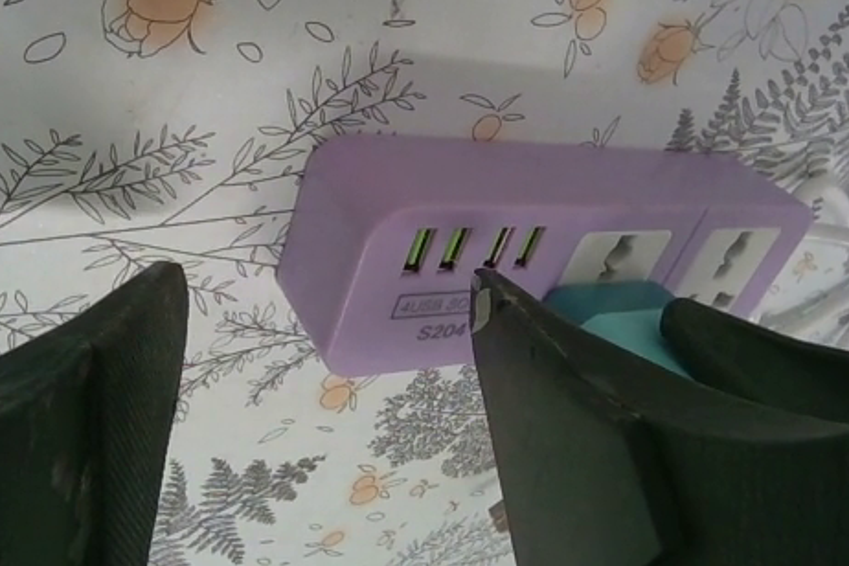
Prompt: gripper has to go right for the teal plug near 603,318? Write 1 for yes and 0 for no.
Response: 1

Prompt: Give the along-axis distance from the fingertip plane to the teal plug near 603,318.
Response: 0.7 centimetres

